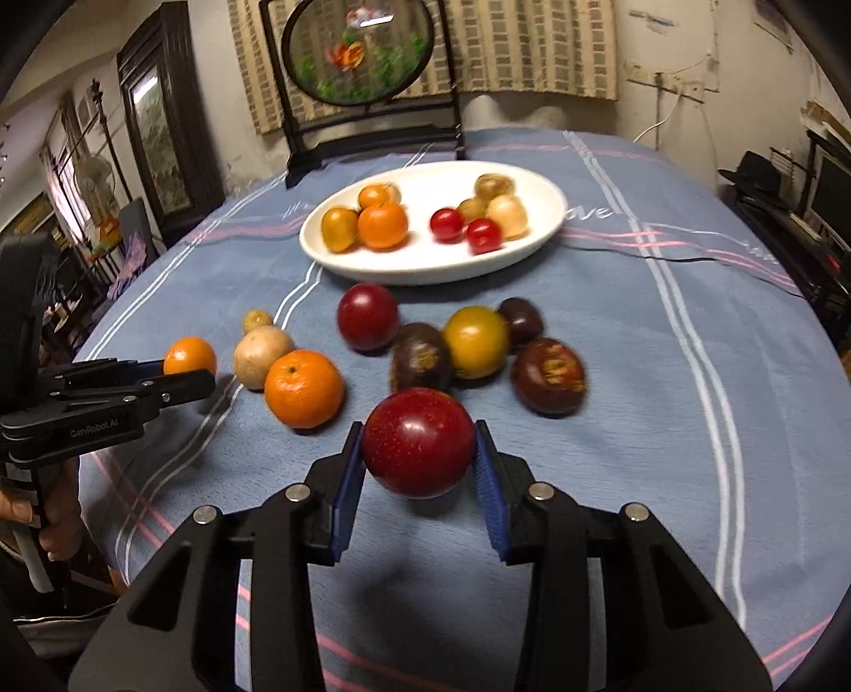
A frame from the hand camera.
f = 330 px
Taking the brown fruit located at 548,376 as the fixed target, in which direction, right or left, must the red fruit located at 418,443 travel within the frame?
right
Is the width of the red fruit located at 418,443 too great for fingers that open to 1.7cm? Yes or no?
Yes.
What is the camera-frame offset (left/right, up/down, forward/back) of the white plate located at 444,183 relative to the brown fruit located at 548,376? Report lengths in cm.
left by 3.2, up by 21.5, forward by 21.7
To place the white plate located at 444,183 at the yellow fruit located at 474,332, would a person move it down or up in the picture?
down
